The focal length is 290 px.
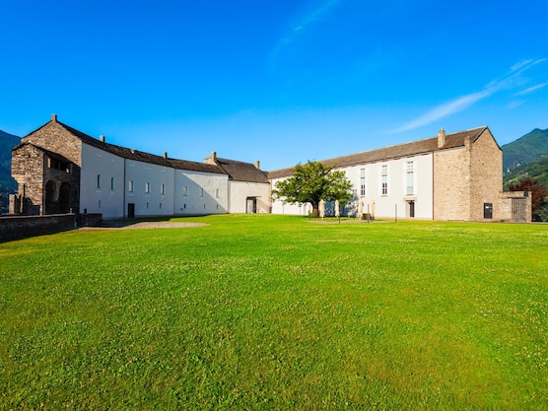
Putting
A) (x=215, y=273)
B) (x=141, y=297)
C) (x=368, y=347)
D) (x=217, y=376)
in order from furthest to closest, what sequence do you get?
(x=215, y=273) → (x=141, y=297) → (x=368, y=347) → (x=217, y=376)

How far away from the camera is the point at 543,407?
10.6 feet

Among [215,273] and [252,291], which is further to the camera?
[215,273]

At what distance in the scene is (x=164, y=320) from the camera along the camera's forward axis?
15.3 feet

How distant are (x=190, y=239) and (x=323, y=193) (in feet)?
98.5

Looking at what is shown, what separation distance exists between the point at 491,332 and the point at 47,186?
32849mm

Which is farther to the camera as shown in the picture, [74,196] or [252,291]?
[74,196]

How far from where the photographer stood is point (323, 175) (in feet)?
145

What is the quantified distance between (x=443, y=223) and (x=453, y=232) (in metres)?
12.8

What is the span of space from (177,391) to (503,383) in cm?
377

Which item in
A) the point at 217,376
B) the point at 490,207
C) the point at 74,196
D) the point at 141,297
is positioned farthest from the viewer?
the point at 490,207

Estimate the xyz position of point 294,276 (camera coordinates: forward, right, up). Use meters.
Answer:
(7.22, 0.49, -1.75)

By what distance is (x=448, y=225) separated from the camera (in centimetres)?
2670

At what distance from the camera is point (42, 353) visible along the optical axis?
3.73 m

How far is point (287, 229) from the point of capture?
70.3 feet

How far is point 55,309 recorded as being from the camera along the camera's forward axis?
5.02m

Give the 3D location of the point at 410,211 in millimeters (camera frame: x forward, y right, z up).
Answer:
(41445, 18882, -838)

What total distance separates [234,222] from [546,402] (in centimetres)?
2794

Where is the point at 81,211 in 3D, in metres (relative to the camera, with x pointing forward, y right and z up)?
(28.97, -19.65, -0.62)

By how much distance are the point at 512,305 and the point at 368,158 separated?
4452cm

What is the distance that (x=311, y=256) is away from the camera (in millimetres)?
9839

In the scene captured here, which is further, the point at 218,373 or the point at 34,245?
the point at 34,245

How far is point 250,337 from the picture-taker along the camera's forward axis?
13.8ft
